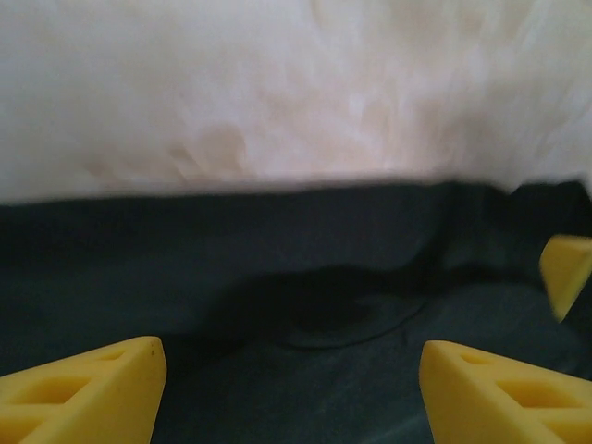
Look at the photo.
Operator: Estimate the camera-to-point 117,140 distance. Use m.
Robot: 0.166 m, roughly.
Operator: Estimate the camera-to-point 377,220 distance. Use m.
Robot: 0.216 m, roughly.
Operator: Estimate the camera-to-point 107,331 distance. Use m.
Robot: 0.157 m, roughly.
